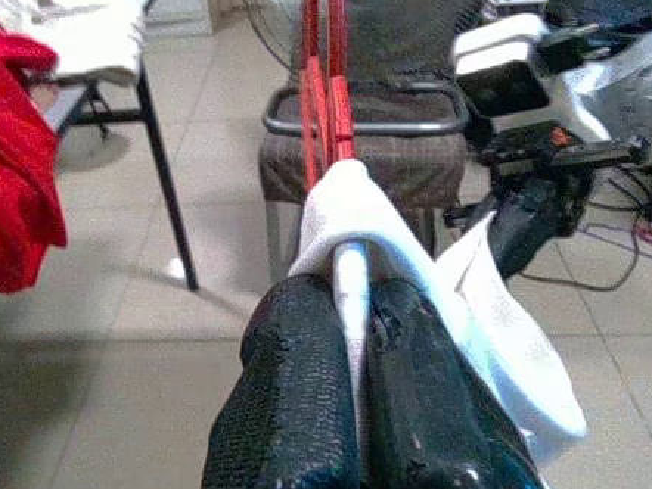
What's the camera depth reading for the surface at (508,30)?
A: 317mm B: 150mm
=> A: 317mm
Estimate the camera's range to the surface at (397,259).
A: 87mm B: 131mm
=> A: 87mm
Estimate the camera's range to the surface at (437,205).
A: 1256mm B: 2735mm C: 5955mm
=> A: 1256mm
